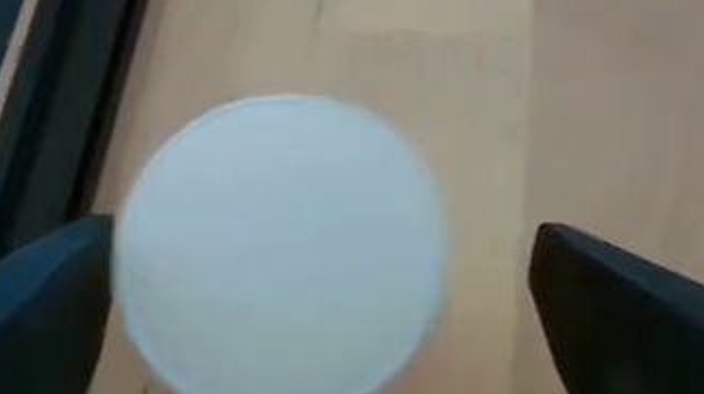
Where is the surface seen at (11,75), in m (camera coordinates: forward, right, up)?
(0.157, -0.081, 0.029)

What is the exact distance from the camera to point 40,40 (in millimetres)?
159

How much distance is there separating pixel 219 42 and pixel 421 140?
0.058m

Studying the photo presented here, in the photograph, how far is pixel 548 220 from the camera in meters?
0.162

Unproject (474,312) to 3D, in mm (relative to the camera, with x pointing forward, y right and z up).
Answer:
(157, 25, -24)

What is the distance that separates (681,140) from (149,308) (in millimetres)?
125

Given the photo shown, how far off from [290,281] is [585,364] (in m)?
0.041

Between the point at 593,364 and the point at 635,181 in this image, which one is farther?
the point at 635,181

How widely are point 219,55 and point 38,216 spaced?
0.198 ft

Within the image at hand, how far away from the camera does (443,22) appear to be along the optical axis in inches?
6.97

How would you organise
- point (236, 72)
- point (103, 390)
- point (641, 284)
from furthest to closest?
point (236, 72) > point (103, 390) > point (641, 284)

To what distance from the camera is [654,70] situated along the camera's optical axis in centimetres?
17.1

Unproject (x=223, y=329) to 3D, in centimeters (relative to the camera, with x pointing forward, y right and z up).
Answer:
(9.3, -1.7, -1.7)

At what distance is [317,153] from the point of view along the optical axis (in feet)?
0.324

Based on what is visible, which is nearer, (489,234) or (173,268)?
(173,268)

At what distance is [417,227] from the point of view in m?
0.095

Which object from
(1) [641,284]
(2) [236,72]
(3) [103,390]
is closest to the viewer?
(1) [641,284]

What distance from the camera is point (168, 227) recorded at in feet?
0.323

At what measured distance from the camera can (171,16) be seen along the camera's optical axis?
0.181 meters

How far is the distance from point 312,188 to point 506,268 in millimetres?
75

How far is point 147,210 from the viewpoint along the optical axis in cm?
10.0

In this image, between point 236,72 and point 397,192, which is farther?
point 236,72
